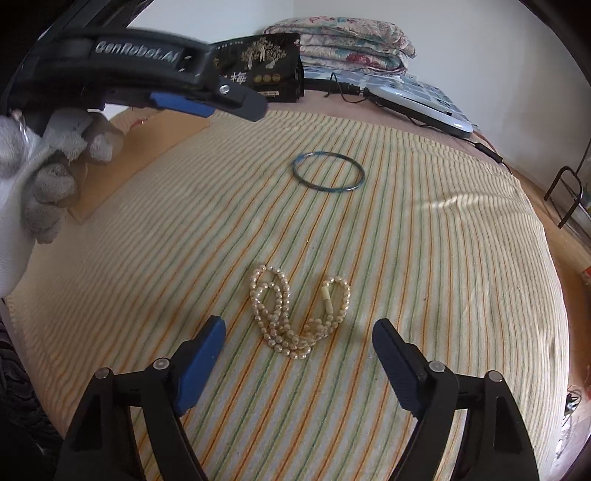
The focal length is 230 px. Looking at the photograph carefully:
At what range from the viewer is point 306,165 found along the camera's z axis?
214mm

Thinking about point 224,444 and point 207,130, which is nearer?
point 224,444

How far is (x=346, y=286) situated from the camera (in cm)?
14.1

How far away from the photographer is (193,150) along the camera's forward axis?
0.247 meters

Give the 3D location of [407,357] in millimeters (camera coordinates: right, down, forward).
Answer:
(43, 39, 75)

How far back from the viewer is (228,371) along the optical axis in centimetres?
10.9

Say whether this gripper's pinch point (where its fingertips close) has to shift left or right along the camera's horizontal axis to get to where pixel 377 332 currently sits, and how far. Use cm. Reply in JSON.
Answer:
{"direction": "right", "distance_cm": 3.9}

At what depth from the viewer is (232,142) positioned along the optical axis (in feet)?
0.829

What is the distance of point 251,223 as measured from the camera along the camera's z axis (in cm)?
17.1

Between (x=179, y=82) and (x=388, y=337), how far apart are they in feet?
0.461

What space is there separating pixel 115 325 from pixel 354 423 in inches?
6.54

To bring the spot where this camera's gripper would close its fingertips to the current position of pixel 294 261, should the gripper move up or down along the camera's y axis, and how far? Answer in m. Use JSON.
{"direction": "up", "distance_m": 0.033}

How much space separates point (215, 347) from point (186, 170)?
20.2cm

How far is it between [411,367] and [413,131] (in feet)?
1.240

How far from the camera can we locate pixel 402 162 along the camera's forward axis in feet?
0.738

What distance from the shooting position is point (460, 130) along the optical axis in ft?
1.005

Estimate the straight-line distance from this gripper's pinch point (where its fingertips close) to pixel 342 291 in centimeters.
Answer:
3.2

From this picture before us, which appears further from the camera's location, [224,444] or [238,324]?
[238,324]

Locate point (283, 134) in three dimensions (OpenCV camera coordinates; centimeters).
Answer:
(-1.8, -15.6, 26.2)

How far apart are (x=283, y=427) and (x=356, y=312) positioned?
0.078 meters

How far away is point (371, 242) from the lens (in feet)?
0.528

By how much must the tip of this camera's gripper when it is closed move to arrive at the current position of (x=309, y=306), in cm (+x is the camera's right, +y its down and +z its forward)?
(0.6, -0.7, 0.4)

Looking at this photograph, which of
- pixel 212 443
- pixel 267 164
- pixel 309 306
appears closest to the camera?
pixel 212 443

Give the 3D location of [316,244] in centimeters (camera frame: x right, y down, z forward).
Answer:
(1.3, -0.8, 16.0)

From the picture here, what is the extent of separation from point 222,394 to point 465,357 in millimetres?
150

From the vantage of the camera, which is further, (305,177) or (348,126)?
(348,126)

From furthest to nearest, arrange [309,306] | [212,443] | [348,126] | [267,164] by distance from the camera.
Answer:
[348,126]
[267,164]
[309,306]
[212,443]
